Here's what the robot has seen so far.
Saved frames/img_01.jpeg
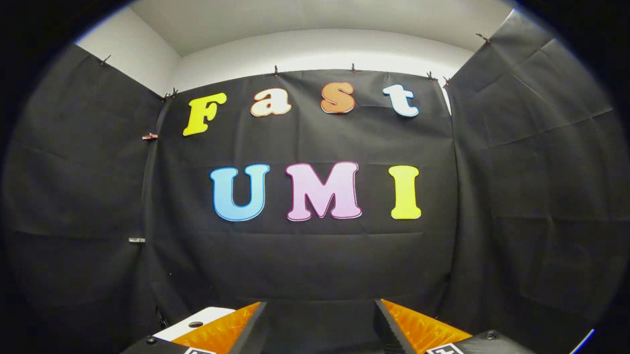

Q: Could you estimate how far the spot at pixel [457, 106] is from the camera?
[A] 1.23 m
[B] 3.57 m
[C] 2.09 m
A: A
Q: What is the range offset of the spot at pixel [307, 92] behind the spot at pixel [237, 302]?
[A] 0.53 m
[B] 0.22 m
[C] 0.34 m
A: A
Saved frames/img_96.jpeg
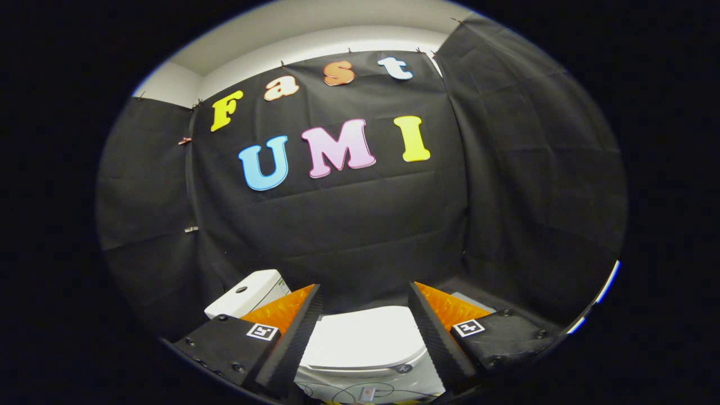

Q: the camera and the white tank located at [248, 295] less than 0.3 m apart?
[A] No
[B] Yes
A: A
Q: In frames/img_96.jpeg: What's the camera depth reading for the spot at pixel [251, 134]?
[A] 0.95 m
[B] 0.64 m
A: A
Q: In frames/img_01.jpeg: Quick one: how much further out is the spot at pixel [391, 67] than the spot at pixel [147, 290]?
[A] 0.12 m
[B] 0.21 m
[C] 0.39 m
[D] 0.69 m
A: D
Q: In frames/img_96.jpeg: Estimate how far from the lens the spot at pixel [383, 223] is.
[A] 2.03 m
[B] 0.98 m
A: B
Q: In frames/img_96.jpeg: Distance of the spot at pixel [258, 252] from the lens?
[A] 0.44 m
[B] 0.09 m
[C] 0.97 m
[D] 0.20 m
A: C
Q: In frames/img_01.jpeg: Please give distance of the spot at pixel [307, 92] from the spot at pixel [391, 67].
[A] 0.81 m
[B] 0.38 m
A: A
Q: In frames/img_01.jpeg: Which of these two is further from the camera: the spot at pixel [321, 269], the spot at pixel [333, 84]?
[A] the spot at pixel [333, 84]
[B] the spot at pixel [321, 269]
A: A
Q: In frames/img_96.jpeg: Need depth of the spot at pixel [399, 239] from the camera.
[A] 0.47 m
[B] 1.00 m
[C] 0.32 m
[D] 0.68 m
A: B
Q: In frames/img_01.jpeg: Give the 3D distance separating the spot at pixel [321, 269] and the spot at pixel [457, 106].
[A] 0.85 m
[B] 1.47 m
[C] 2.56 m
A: B
